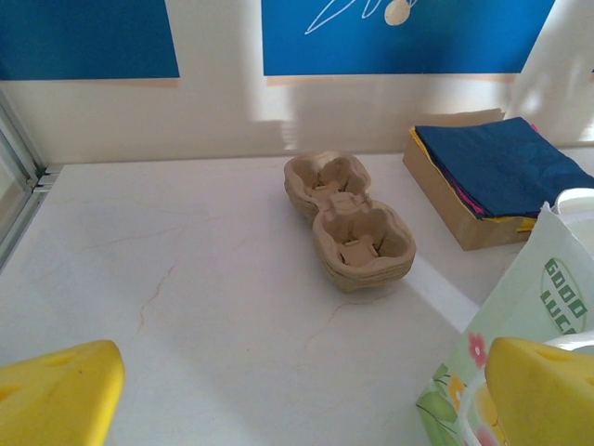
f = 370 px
Estimate the camera's range to the open paper bag at (510, 308). Reply in plain English.
Answer:
It's roughly 19.2cm from the lens.
Point (300, 421) or point (331, 100): which one is nearer the camera? Reply in plain English.
Answer:
Should be point (300, 421).
Point (334, 89) and point (163, 288): which is further from the camera? Reply in plain English.
Answer:
Point (334, 89) lies farther out.
I'd like the distance from the camera to point (440, 311). Reply in plain English.
Answer:
About 41.9cm from the camera.
Ranking point (297, 391) and point (60, 13) by distance from the camera, which comes out farther? Reply in plain English.
Answer:
Point (60, 13) is farther.
What's the 3D distance the open paper bag at (510, 308) to point (60, 13)? Reply in plain English.
Answer:
Close to 58.7cm.
Tell me the distance between point (300, 421) and point (334, 89). Reply in plain English.
Answer:
46.6cm or so.
